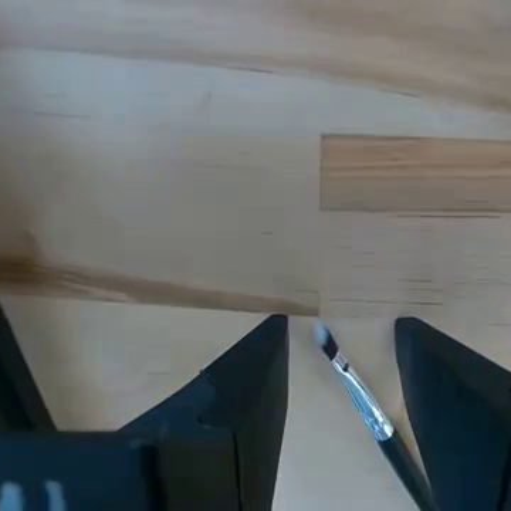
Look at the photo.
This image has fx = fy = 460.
Operator: Along the tool's pointing axis, how far past the tip is the brush, in millimeters?
Robot: 10 mm
Operator: Follow the gripper's pointing line: does it get within 10 mm of the brush? (Y/N)
Robot: N
